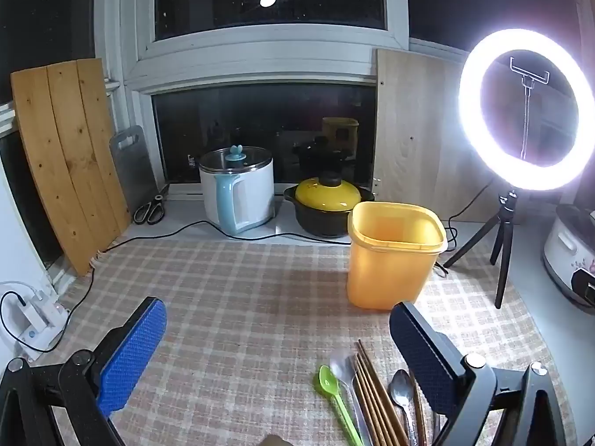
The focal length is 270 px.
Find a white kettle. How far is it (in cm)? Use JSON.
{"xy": [236, 176], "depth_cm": 52.5}
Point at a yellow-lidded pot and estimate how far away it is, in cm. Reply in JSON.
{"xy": [326, 192], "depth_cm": 54.4}
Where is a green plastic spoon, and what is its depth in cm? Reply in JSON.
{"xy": [326, 386], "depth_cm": 29.1}
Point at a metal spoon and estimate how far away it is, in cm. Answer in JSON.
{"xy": [399, 388], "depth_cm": 27.4}
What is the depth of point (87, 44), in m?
0.447
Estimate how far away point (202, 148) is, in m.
0.736
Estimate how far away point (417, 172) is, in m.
0.578
